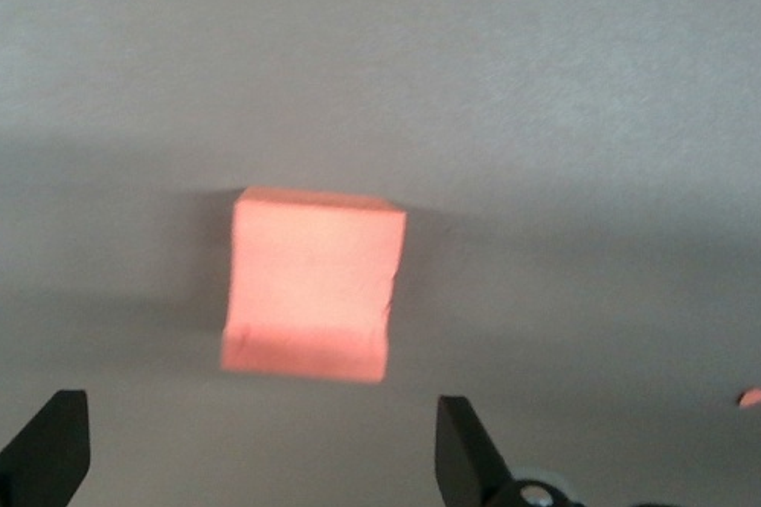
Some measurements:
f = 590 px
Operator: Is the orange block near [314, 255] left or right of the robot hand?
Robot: right
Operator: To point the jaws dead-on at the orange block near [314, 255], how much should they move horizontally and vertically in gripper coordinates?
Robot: right by 1.5 cm / up by 4.1 cm
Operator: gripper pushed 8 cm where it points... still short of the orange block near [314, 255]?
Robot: no
